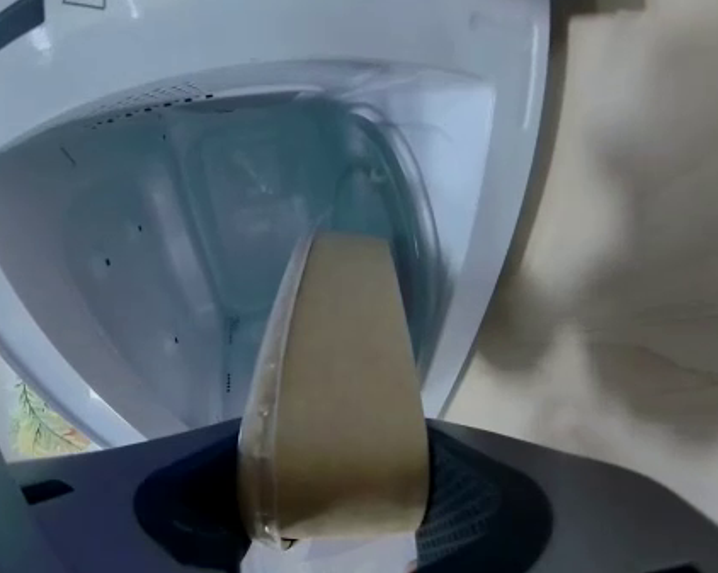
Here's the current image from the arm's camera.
Along the viewing direction, how far away is point column 417, row 448, in cm?
7.1 centimeters.
At what distance from the camera does point column 402, row 442 appear, in cm?
7.1 centimeters.
Report the depth value at point column 431, row 308. In cm, please.
14.2 centimeters.
How far is point column 300, row 427 from me, looking through this camera, in cm?
6.7 centimeters.
Which has more distance from the camera: point column 150, row 281 or point column 529, row 320?
Point column 150, row 281.
What is the direct line distance between point column 150, row 281 and point column 402, row 442, in cm?
25.2 centimeters.
I want to know how far point column 518, row 131 is from the camera. In cm, please.
8.4 centimeters.
